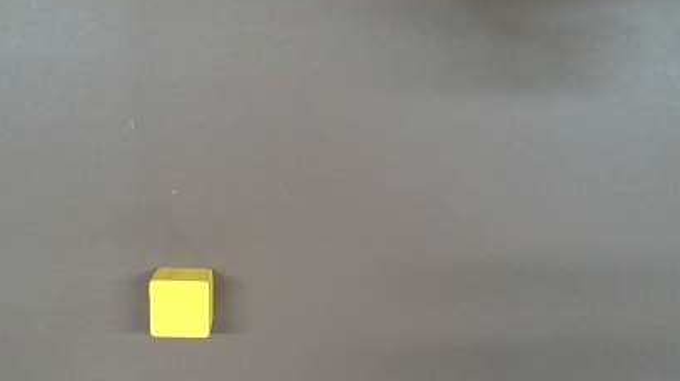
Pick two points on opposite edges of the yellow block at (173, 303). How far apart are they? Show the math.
True size ≈ 5.4 cm
Endpoints: (149, 303), (214, 303)
Size in pixels = 214 - 149 = 65 px
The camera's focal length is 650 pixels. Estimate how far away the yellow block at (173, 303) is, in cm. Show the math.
Distance from the camera = focal length × true size / size in pixels = 650 × 5.4 / 65 = 54.0 cm
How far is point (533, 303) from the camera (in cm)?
59.5
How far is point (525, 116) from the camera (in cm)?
56.0
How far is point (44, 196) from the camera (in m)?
0.57
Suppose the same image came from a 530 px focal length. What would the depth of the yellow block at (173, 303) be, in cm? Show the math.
Distance from the camera = focal length × true size / size in pixels = 530 × 5.4 / 65 = 44.0 cm
